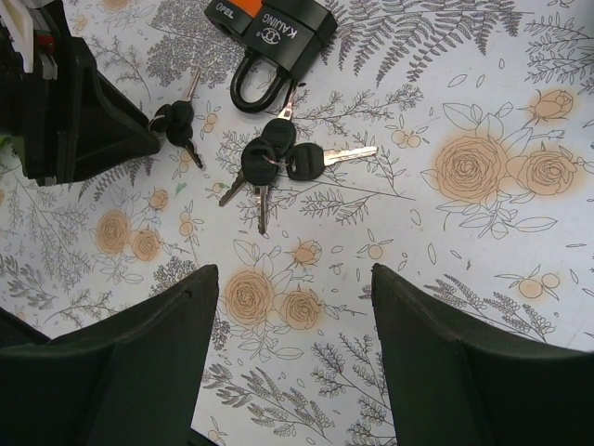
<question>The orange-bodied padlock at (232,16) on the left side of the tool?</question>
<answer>yes</answer>
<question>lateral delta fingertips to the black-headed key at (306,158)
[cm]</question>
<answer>right 0.7</answer>
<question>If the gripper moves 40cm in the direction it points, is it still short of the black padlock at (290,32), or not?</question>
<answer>no</answer>
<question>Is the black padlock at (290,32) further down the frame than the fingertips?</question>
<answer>no</answer>
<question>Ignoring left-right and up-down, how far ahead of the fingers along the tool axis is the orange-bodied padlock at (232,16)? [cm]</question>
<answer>21.3</answer>
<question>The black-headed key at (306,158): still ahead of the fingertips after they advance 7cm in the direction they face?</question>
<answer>yes</answer>
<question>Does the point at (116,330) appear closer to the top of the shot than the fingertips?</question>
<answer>no</answer>
